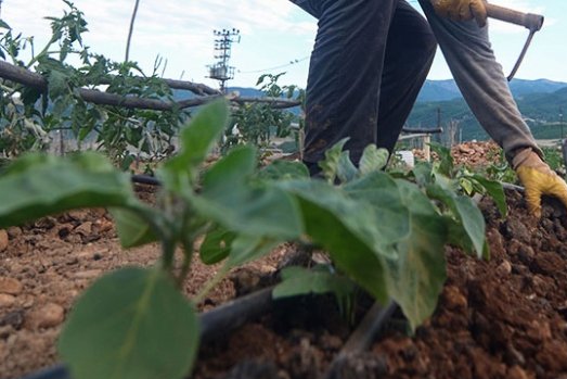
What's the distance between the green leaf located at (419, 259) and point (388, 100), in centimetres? 116.3
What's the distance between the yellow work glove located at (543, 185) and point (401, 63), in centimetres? 45.7
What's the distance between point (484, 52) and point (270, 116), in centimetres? 73.0
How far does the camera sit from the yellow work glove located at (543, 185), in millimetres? 1925
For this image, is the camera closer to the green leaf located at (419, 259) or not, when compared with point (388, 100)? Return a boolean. true
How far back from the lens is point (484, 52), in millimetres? 2021
